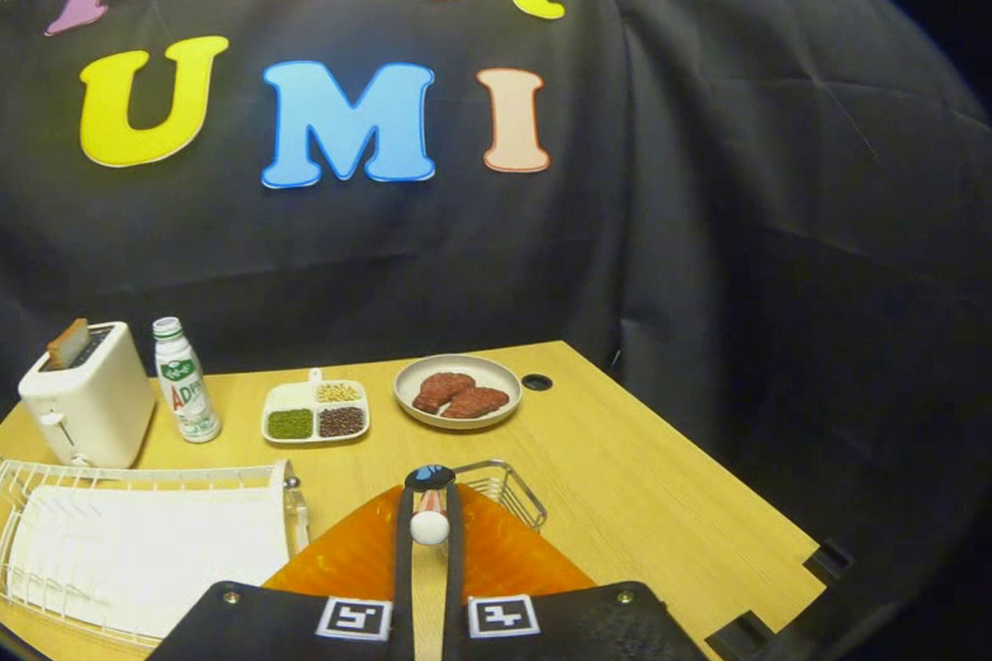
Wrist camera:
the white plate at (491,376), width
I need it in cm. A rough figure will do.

Maybe 19 centimetres.

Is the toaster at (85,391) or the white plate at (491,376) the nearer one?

Going with the toaster.

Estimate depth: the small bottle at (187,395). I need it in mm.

That's 456 millimetres.

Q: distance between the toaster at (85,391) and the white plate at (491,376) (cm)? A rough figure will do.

Just about 58 centimetres.

